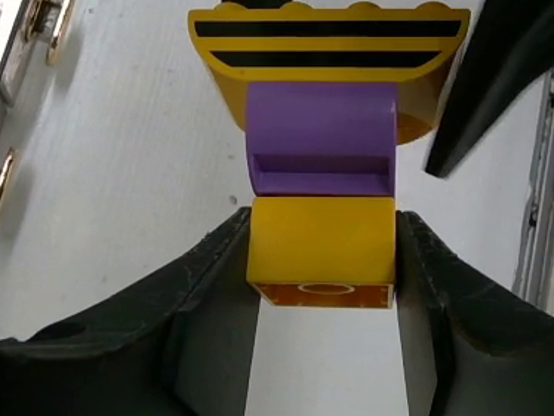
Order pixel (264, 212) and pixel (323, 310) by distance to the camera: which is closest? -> I'd say pixel (264, 212).
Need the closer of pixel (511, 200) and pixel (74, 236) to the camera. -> Closer: pixel (74, 236)
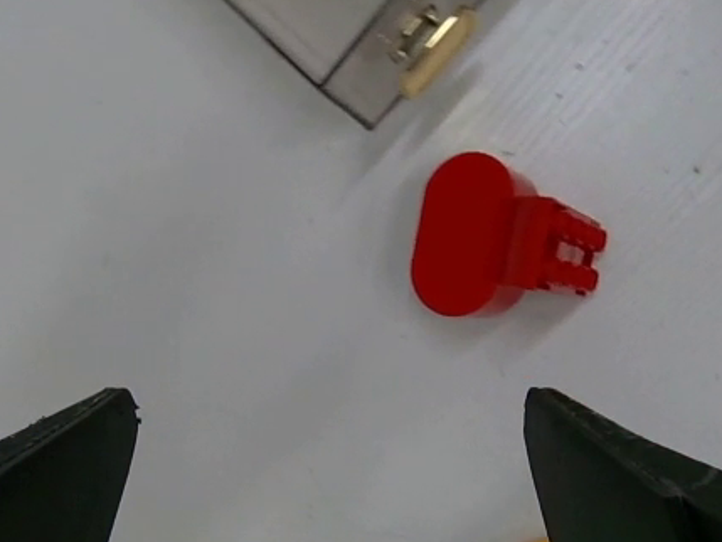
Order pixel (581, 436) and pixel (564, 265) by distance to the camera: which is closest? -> I'd say pixel (581, 436).
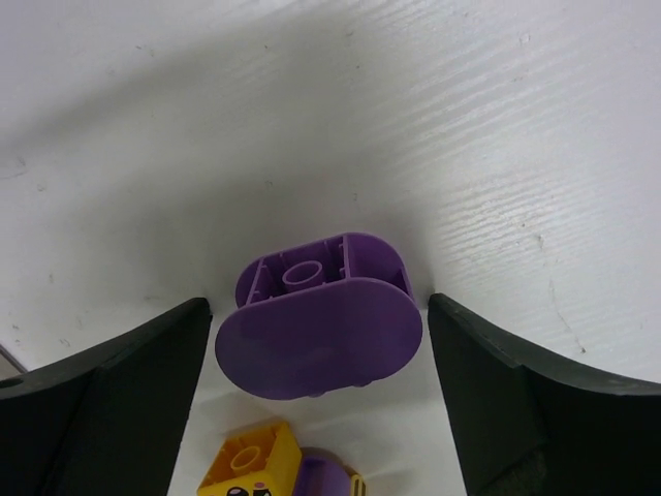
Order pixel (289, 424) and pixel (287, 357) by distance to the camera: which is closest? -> I'd say pixel (287, 357).
